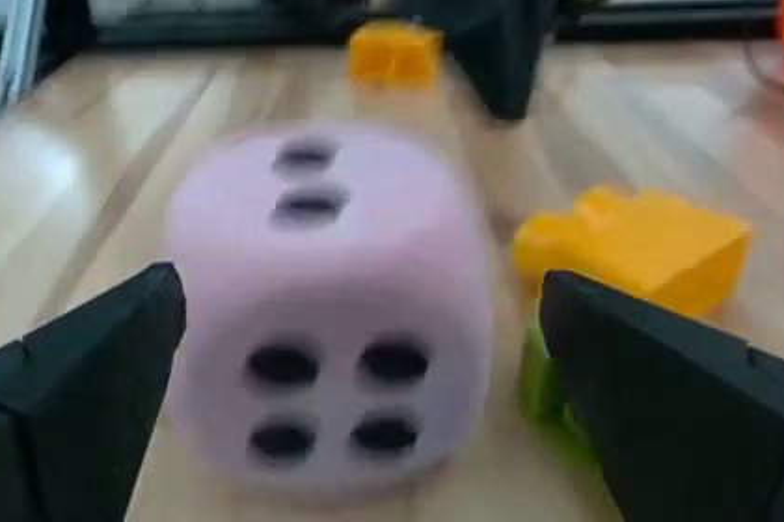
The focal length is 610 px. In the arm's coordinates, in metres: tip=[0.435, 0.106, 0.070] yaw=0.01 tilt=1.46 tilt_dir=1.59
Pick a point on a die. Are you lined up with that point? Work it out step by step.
Die: at (324, 308)
Spot straight below the gripper: below the picture
Gap right in the picture ≈ -0.008 m
Gap up in the picture ≈ 0.015 m
Picture right, in the arm's axes = (cos(yaw), sin(yaw)) = (cos(0.01), sin(0.01)) = (1.000, 0.010)
Picture up, in the arm's axes = (-sin(yaw), cos(yaw)) = (-0.010, 1.000)
Move = gap right × picture right + gap up × picture up = -0.008 × (1.000, 0.010) + 0.015 × (-0.010, 1.000) = (-0.008, 0.015) m
New position = tip + move = (0.435, 0.106) + (-0.008, 0.015) = (0.427, 0.121) m
Length of the move = √((-0.008)² + 0.015²) = 0.017 m
Lined up (within 0.02 m)? 0.017 < 0.02, so yes
